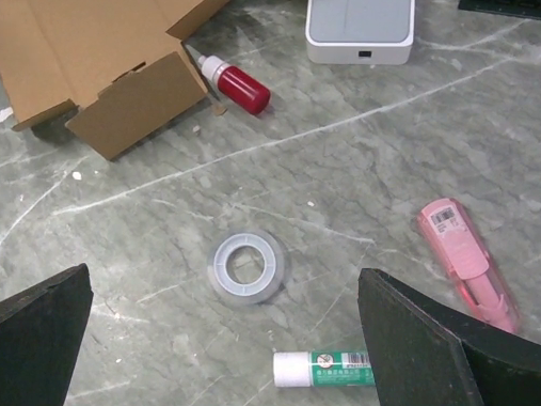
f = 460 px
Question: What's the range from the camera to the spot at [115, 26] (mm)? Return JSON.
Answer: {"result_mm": 365}

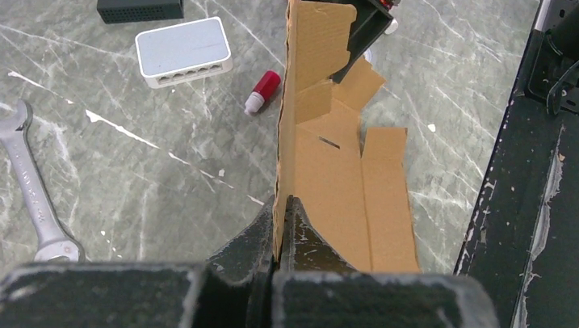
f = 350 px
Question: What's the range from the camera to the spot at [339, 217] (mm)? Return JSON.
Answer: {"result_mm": 342}

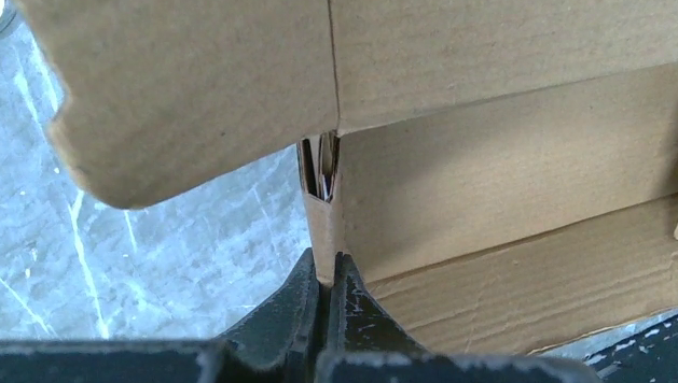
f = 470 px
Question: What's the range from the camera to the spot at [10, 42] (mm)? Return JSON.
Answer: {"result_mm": 241}

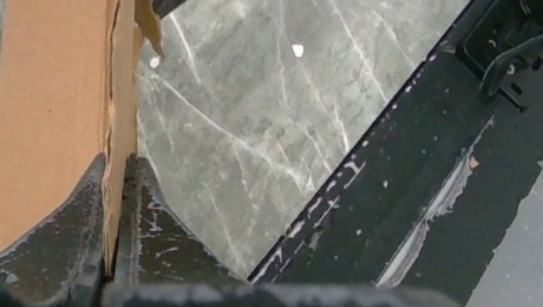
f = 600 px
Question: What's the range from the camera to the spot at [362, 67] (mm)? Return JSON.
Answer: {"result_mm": 448}

